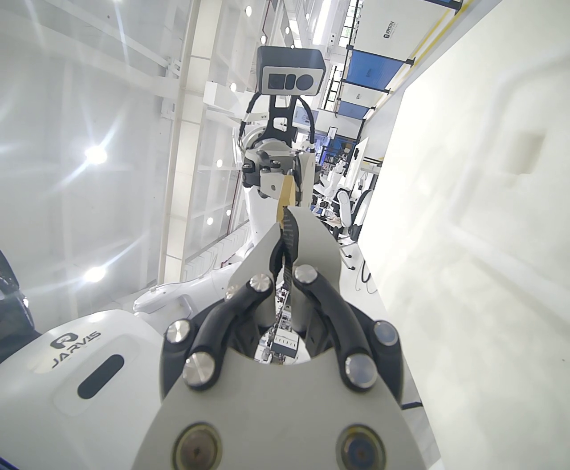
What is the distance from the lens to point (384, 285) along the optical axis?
52.2cm

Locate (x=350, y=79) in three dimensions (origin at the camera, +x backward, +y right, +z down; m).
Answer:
(-4.116, 1.279, -2.881)

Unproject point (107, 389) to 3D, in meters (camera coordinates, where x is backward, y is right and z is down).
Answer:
(-0.264, -0.242, 0.223)

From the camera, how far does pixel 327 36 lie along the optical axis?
5187 millimetres

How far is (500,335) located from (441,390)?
0.11 m

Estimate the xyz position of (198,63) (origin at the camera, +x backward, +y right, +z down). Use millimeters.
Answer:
(-3369, -1436, -2671)

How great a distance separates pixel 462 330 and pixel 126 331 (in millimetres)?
493

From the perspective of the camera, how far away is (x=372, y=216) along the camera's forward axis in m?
0.76

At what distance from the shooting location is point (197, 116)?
3.56 m

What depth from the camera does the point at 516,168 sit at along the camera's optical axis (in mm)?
196

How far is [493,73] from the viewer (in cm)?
29.3

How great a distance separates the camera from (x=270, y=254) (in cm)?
10.0

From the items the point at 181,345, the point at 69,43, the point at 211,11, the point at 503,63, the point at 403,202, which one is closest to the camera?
the point at 181,345

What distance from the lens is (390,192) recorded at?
0.64 metres

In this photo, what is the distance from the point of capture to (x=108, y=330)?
1.055ft

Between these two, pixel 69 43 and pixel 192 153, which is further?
pixel 192 153

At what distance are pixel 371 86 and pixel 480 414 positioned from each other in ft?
16.82

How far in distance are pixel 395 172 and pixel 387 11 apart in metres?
3.18

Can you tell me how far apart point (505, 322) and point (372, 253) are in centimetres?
47.8

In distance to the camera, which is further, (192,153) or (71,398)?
(192,153)

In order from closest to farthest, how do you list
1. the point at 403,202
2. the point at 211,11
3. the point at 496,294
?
the point at 496,294, the point at 403,202, the point at 211,11

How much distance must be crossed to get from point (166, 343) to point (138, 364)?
354 mm

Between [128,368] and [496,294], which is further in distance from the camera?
[128,368]
